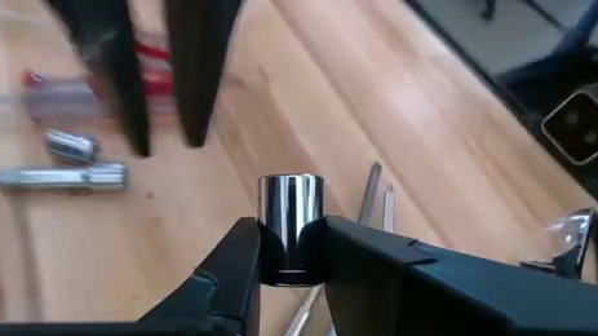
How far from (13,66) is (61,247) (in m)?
0.148

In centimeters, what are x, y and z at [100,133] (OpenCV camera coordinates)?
(-12.7, -2.2, 25.6)

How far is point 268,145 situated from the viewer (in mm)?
283

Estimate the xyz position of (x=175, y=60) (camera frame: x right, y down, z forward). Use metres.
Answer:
(-0.046, -0.040, 0.152)

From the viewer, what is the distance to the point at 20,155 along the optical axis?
0.767 feet

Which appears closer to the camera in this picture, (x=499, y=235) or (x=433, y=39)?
(x=499, y=235)

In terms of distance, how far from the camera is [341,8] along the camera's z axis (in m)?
0.404

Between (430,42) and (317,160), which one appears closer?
(317,160)

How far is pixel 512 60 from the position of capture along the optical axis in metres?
1.900

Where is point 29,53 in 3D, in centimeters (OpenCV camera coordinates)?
(-19.4, -8.2, 28.2)

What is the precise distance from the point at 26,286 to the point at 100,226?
4.5cm

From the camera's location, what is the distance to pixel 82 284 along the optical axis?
0.662 ft

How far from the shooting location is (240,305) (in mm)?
62

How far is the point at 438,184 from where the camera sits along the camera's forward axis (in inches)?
11.71

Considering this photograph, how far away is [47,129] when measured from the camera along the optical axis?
0.249 m

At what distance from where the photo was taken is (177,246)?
0.742ft

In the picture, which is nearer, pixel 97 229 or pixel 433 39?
pixel 97 229

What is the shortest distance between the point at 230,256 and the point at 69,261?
0.169m

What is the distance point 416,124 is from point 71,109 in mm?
245

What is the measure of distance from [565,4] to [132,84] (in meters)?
2.749

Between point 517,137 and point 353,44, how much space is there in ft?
0.502

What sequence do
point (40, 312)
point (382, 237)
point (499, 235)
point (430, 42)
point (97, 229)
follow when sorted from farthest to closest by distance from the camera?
1. point (430, 42)
2. point (499, 235)
3. point (97, 229)
4. point (40, 312)
5. point (382, 237)

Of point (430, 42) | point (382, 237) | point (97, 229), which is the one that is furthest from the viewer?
point (430, 42)
